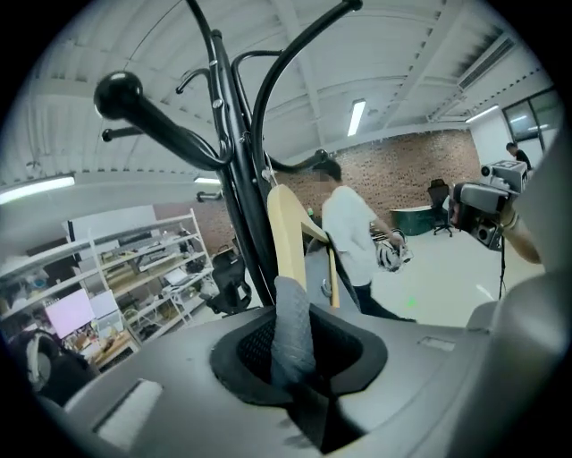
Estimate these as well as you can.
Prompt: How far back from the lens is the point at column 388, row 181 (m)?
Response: 2.703 m.

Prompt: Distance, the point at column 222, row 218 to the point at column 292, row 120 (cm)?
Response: 341.0 cm.

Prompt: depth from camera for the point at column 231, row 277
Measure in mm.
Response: 1373 mm.

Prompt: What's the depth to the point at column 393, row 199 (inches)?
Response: 108.8 in.

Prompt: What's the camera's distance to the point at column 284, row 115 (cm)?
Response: 182.9 cm.

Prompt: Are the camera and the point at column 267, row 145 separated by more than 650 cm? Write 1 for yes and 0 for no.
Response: 0

